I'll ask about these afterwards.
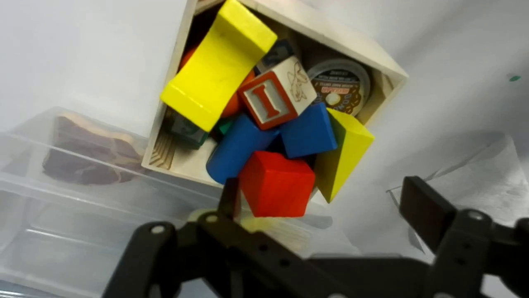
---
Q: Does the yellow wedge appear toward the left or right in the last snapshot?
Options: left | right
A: right
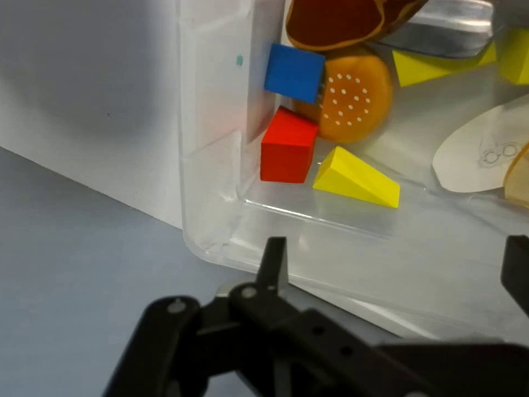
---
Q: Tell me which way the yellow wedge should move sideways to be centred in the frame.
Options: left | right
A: left
